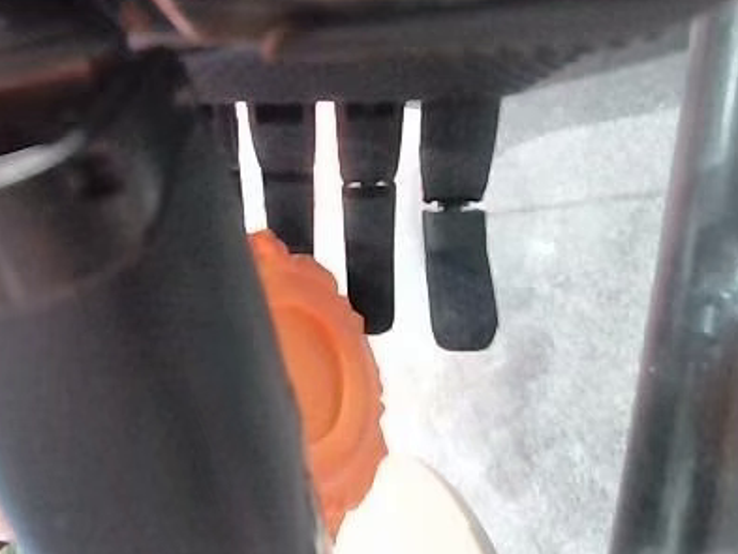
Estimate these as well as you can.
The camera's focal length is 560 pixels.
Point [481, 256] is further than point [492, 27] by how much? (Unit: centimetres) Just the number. 8.5
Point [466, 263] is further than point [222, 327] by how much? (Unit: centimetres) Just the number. 7.7
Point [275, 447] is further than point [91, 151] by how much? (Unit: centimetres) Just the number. 2.4
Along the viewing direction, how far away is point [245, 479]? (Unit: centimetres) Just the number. 6.0
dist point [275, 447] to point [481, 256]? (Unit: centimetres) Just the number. 8.4
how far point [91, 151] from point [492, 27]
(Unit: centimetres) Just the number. 3.6
